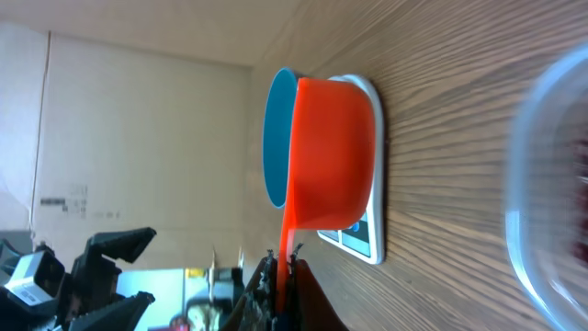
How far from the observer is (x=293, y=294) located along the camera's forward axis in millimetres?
73

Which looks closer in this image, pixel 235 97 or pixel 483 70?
pixel 483 70

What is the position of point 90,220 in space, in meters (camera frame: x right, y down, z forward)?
(-0.700, 0.196, 1.030)

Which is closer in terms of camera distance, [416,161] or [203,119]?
[416,161]

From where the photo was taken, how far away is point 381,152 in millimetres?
323

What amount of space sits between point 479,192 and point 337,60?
0.298 metres

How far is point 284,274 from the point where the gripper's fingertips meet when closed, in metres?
0.017

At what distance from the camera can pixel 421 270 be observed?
10.69 inches

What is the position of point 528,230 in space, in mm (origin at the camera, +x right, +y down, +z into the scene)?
(98, 27, 122)

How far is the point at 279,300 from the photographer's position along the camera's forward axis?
71 millimetres

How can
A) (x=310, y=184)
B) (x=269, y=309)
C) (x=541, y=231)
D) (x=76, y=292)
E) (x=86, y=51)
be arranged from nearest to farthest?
(x=269, y=309) → (x=310, y=184) → (x=541, y=231) → (x=76, y=292) → (x=86, y=51)

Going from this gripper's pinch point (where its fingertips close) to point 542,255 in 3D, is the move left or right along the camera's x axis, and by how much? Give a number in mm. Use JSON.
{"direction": "right", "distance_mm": 102}

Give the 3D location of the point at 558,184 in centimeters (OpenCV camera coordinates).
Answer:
(11.2, 0.9, 12.5)

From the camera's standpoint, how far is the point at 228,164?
1.137 metres

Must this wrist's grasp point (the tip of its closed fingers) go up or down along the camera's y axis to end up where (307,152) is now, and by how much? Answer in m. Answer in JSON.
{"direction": "up", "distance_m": 0.039}

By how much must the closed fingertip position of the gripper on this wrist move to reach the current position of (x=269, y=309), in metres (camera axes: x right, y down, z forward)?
(-0.004, -0.004, -0.032)

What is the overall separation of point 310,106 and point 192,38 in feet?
2.767

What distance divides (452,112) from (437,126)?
0.71 inches

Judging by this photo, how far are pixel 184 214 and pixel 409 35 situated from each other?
1.020 meters

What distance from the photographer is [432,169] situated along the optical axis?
0.867ft

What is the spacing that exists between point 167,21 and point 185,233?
73.7cm

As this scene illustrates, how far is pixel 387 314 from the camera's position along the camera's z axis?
12.40 inches

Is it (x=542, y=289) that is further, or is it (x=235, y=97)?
(x=235, y=97)

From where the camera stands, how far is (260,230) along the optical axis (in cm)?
88.4

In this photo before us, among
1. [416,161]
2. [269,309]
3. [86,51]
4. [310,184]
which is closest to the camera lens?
[269,309]

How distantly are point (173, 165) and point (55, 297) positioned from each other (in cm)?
78.8

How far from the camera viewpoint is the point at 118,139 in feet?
3.337
